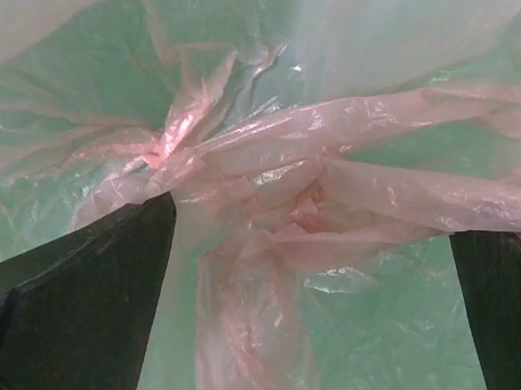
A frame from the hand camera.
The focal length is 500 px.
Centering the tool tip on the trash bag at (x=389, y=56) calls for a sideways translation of 1 inch to the right.
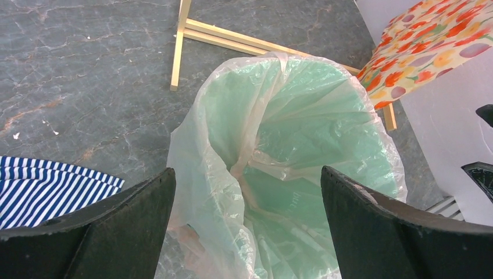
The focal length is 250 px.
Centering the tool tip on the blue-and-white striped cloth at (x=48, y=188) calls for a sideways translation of 11 inches to the left.
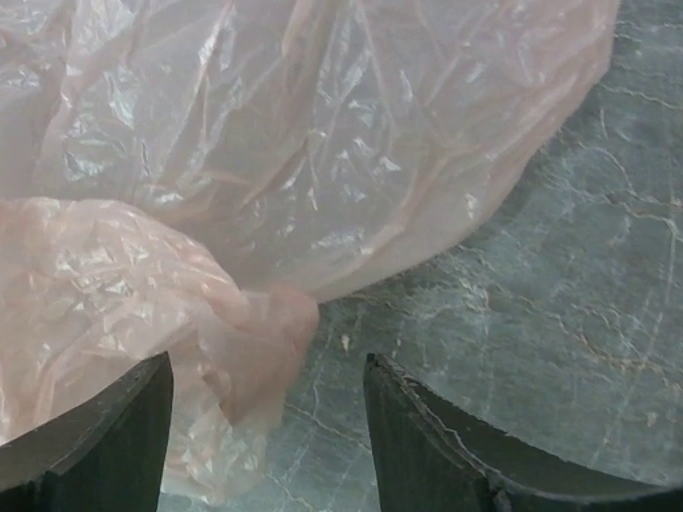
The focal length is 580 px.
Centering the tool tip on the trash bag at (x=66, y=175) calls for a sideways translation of 3 inches to the left.
